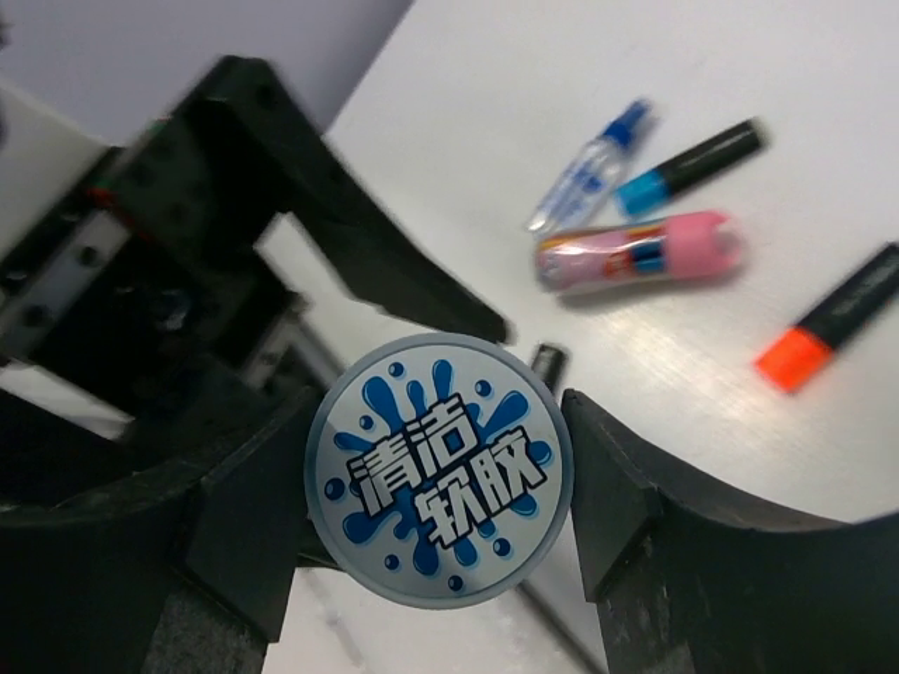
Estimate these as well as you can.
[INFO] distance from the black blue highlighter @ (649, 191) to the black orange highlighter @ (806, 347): 15.2 cm
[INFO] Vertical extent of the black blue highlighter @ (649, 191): 1.5 cm
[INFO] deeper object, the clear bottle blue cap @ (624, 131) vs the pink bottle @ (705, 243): The clear bottle blue cap
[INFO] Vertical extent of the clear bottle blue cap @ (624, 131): 2.3 cm
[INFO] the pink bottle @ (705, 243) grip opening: 3.6 cm
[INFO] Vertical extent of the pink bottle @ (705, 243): 4.5 cm
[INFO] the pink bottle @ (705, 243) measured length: 13.3 cm
